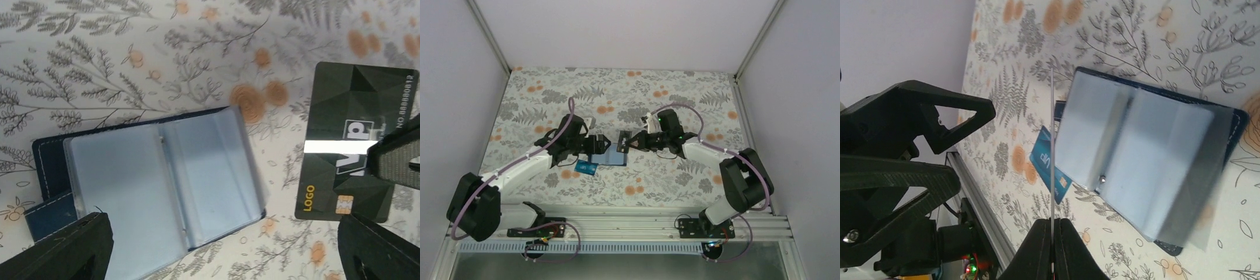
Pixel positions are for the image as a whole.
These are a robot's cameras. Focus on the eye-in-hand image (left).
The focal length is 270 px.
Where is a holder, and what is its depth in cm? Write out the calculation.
Position in the image: (155, 174)
Edge pixels: (27, 219), (259, 180)
Size in pixels = √((259 - 27)² + (219 - 180)²) = 235 px
Real size ≈ 16.3 cm
Distance = focal length · real size / size in pixels = 270 · 16.3 / 235 = 18.7 cm
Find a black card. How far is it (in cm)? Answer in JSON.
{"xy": [348, 119], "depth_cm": 13.7}
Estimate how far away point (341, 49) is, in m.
0.343
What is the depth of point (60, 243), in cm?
6.9
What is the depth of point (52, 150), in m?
0.170
